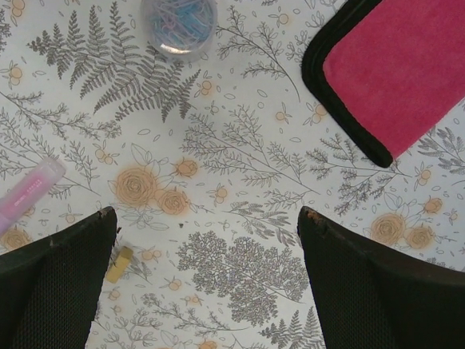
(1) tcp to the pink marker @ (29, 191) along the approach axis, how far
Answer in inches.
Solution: ~3.9 inches
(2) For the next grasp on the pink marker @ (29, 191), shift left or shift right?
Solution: left
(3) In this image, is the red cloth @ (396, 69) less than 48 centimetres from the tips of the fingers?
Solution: yes
